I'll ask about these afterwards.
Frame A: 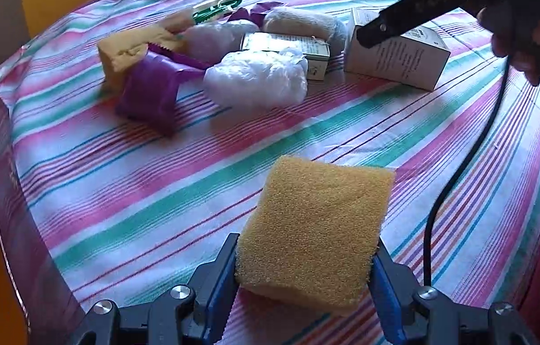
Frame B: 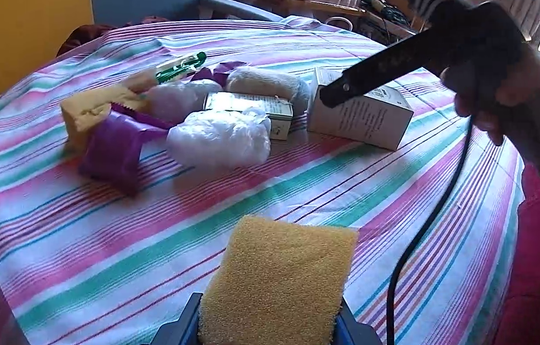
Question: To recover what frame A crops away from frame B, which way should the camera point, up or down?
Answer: Up

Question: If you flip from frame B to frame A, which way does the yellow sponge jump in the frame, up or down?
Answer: Up

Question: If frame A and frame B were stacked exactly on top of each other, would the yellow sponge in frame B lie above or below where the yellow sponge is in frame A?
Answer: Below

